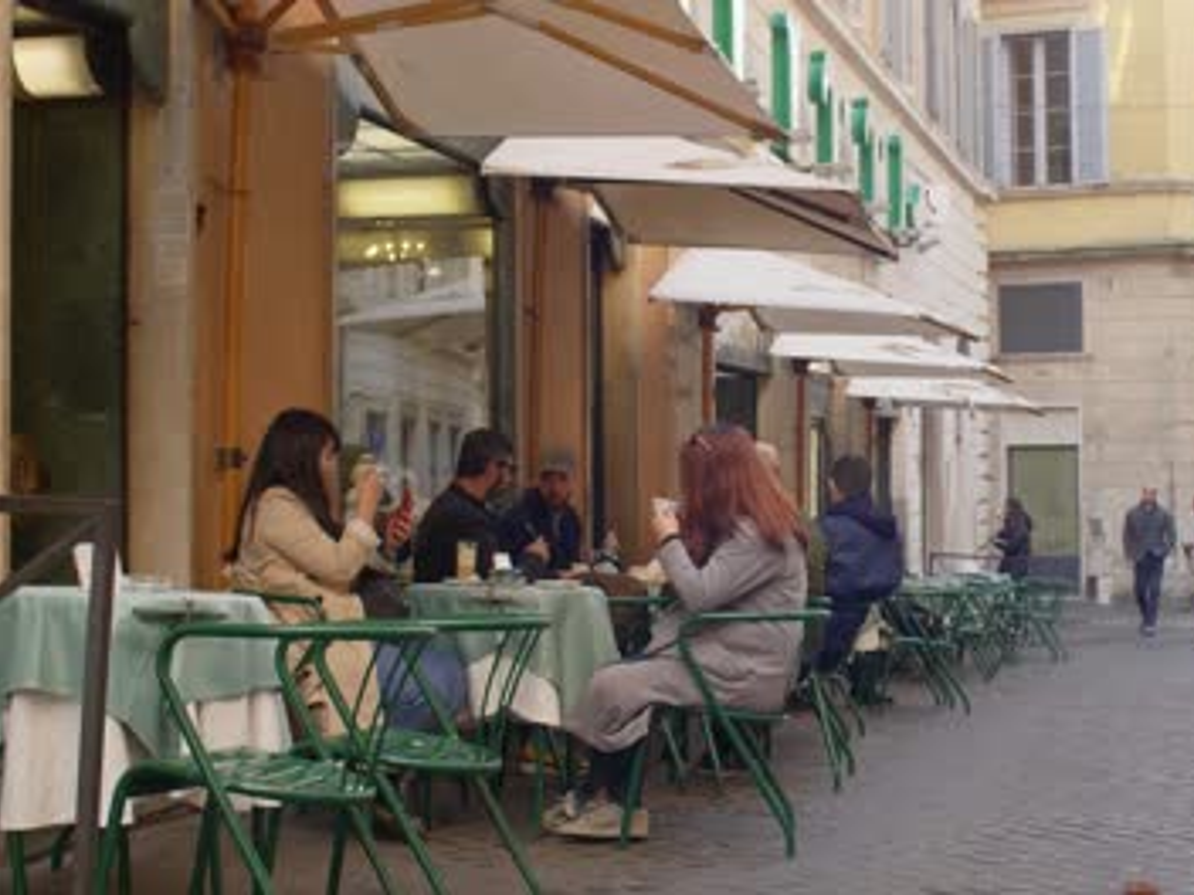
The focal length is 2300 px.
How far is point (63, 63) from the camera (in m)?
8.672
